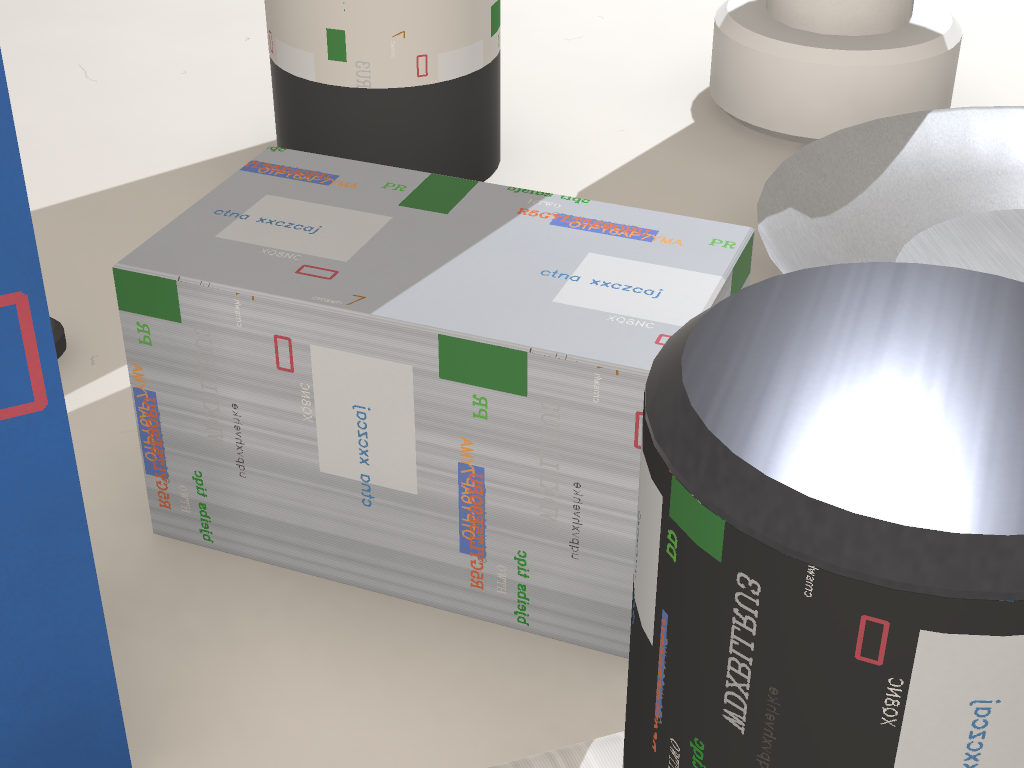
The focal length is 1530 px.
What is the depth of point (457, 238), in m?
0.321
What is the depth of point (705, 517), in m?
0.164
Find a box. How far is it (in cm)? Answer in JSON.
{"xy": [413, 381], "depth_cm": 29.7}
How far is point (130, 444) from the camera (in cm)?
37.9
